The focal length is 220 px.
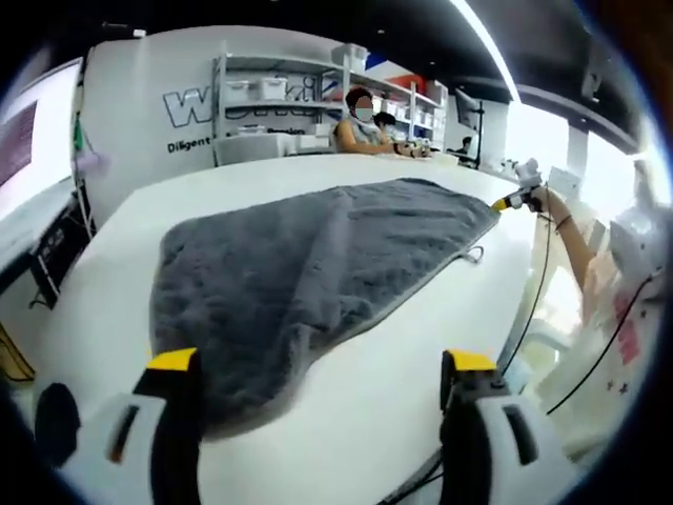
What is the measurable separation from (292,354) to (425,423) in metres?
0.098

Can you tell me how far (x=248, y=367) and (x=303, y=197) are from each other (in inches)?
12.91

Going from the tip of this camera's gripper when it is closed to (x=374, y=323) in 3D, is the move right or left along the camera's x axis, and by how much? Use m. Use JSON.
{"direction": "right", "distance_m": 0.040}

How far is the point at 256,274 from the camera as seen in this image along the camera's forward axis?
0.205 meters

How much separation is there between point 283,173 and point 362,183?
11.12 inches

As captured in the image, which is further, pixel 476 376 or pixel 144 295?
pixel 144 295

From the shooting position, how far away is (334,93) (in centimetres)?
267.5

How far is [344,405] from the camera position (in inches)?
4.36

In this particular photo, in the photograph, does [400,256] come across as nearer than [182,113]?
Yes

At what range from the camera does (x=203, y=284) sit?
186 mm

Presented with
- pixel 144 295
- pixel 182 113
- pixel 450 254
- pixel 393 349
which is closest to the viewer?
pixel 393 349

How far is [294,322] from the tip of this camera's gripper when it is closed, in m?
0.037

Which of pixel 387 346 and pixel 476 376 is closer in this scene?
pixel 476 376

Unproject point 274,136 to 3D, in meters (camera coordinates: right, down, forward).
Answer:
(-0.326, -0.698, 1.181)

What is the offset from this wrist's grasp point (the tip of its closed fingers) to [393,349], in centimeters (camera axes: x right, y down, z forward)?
(5.1, 2.3, 2.4)

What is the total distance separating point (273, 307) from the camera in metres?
0.168

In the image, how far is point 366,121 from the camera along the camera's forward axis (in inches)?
65.19

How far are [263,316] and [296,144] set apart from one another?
2530mm

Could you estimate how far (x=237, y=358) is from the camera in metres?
0.125

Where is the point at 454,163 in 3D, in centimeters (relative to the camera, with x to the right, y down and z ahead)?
(95.3, -66.5, 137.7)

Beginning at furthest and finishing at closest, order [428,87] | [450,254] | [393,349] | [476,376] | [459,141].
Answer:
[459,141] → [428,87] → [450,254] → [393,349] → [476,376]

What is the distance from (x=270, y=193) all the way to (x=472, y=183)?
0.858 metres

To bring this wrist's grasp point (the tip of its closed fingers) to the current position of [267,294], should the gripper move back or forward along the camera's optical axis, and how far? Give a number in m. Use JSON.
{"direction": "forward", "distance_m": 0.058}

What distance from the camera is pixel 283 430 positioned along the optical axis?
0.094 meters

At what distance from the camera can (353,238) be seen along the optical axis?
0.915 feet

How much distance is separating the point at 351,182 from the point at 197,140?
2.418 m

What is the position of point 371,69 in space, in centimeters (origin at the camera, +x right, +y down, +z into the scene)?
(81.5, -344.4, 307.5)
